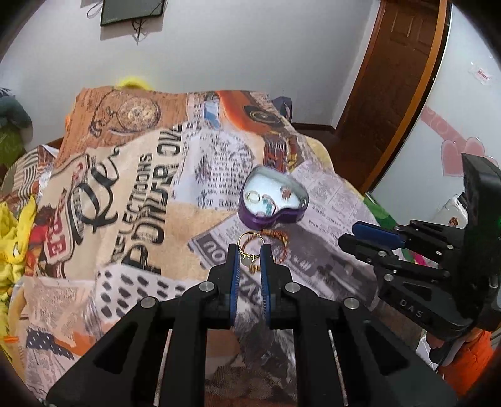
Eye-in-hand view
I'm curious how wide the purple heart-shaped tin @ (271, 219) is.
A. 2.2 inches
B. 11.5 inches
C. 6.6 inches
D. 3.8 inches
D
